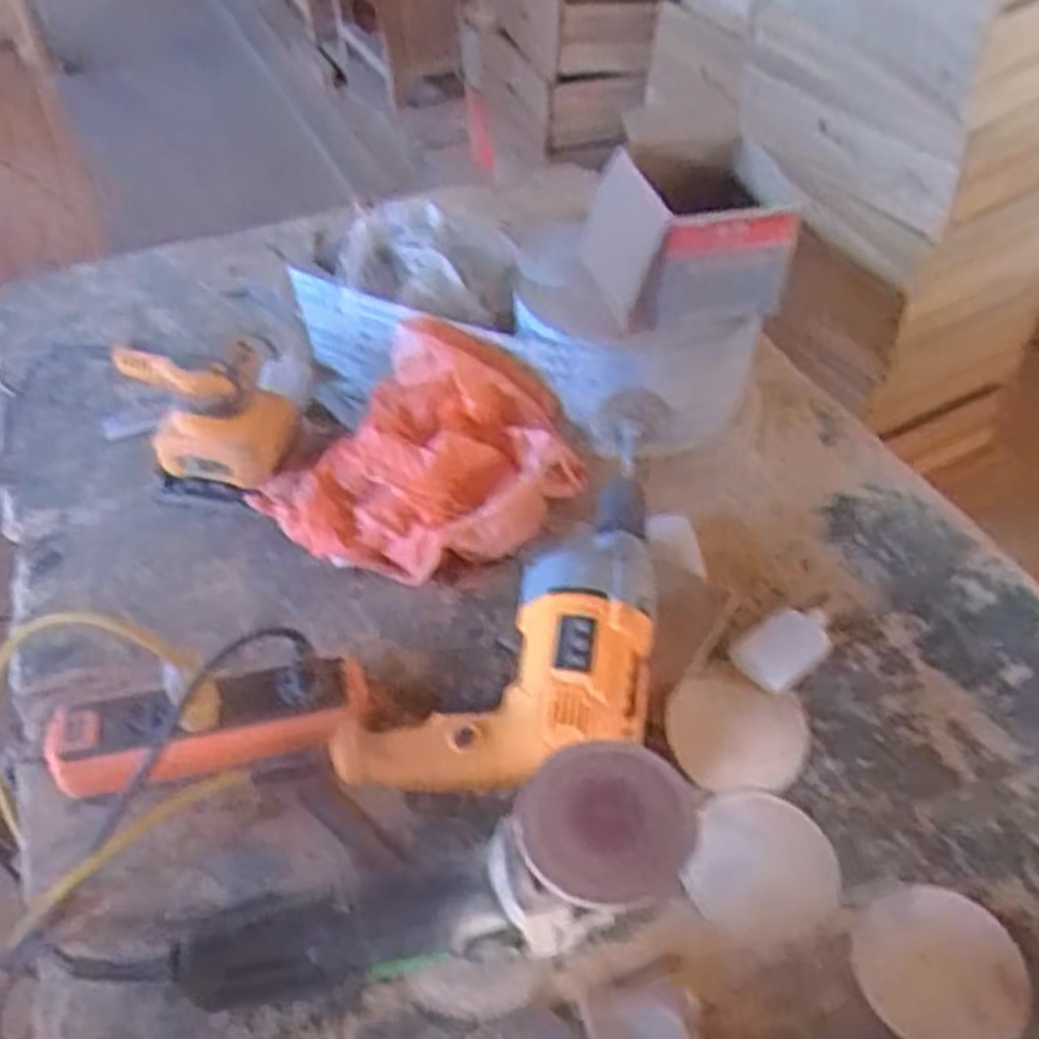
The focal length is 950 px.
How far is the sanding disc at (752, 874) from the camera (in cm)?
59.2
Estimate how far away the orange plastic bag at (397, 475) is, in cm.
77.5
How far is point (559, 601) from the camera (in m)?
0.614
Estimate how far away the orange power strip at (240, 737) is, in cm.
63.3
